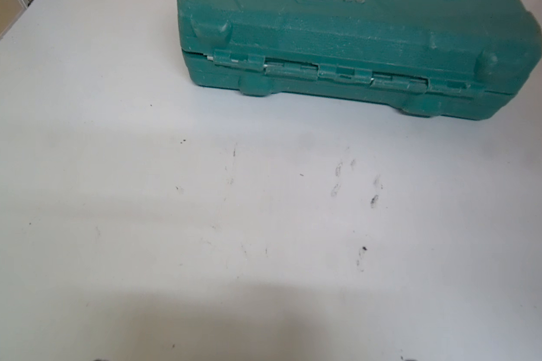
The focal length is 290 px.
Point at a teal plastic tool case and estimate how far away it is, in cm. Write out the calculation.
Pixel: (419, 35)
Opposite edges: (180, 36), (541, 36)
Apparent size = 541 - 180 = 361 px
Real size ≈ 22.6 cm
Distance = focal length * real size / apparent size = 290 * 22.6 / 361 = 18.2 cm
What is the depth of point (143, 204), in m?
0.18
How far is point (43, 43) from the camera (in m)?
0.26
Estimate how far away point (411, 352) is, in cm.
13.7
